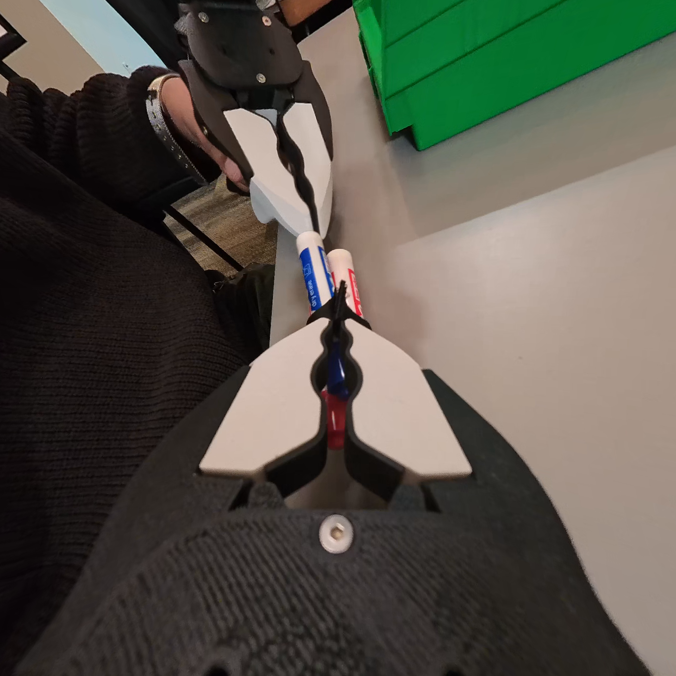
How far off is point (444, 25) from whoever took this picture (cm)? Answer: It's 16.3 centimeters away.
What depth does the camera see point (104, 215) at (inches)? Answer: 10.6 inches or so.
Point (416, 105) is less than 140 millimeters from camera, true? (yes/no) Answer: no
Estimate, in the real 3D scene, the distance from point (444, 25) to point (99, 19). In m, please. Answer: roughly 4.018 meters
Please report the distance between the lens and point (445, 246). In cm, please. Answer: Around 18.8 centimeters.
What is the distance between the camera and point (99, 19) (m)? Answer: The camera is 2.436 meters from point (99, 19).
